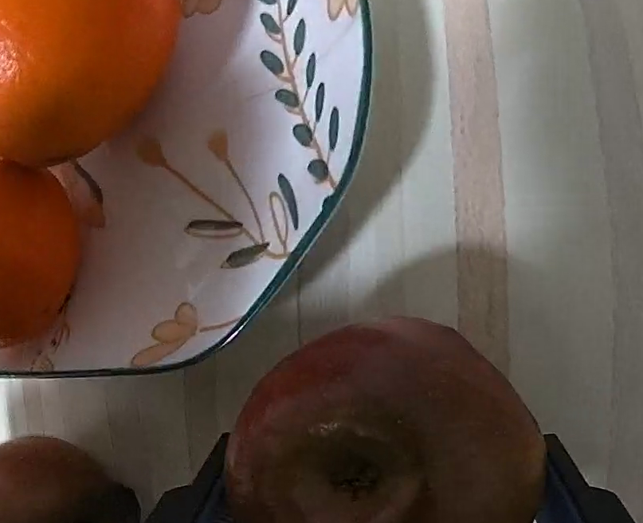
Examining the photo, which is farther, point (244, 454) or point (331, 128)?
point (331, 128)

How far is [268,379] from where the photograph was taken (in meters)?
0.09

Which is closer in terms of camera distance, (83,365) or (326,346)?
(326,346)

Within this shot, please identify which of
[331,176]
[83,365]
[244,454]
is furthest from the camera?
[83,365]

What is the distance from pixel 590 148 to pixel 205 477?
0.12m

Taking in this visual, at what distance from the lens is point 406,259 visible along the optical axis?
0.13 metres

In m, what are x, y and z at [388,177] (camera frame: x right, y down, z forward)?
(0.018, -0.023, 0.131)

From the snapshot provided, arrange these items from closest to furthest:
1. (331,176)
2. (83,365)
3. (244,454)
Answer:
(244,454), (331,176), (83,365)

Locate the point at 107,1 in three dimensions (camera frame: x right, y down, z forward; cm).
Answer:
(-5.4, -6.5, 10.2)

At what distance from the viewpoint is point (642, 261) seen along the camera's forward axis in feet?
0.34

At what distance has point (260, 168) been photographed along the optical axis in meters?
0.13

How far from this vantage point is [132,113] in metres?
0.13

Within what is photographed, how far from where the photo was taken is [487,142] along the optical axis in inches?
4.81

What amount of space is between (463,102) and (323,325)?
72mm

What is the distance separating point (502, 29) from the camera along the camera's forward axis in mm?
123

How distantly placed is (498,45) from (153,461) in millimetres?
169

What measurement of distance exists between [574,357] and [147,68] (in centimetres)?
13.4

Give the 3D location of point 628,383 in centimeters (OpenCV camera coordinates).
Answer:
(7.6, 2.9, 10.3)

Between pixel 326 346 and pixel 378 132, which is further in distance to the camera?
pixel 378 132

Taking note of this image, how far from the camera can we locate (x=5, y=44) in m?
0.09

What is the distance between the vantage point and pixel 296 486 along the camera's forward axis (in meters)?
0.08

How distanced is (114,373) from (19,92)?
0.259ft

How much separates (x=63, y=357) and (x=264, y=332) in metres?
0.07
